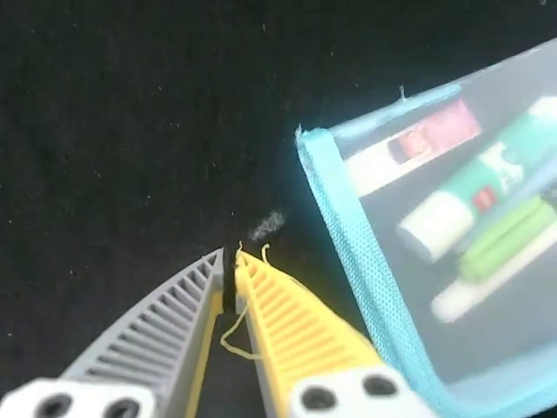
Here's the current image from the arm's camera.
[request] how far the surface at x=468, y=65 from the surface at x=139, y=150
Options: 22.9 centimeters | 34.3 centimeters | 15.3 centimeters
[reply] 15.3 centimeters
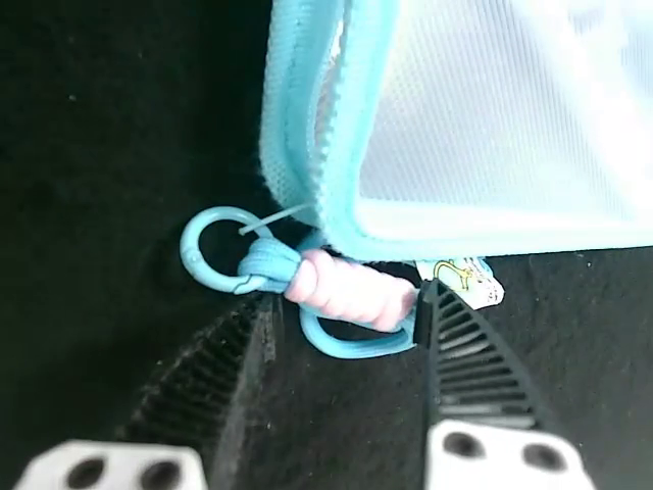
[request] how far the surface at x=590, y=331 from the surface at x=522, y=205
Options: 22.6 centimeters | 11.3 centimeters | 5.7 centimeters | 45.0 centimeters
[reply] 11.3 centimeters
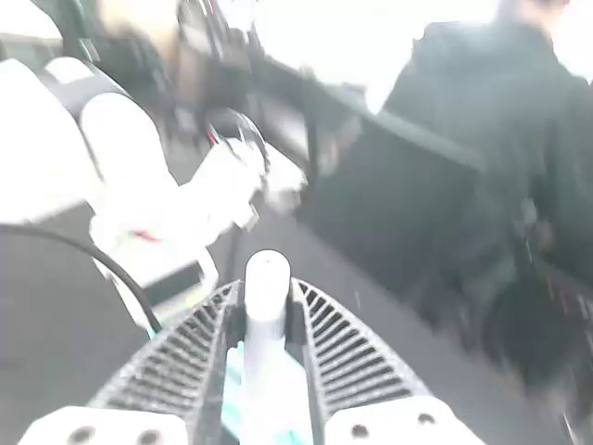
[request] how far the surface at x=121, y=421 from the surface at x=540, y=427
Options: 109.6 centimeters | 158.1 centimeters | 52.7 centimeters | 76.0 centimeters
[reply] 52.7 centimeters
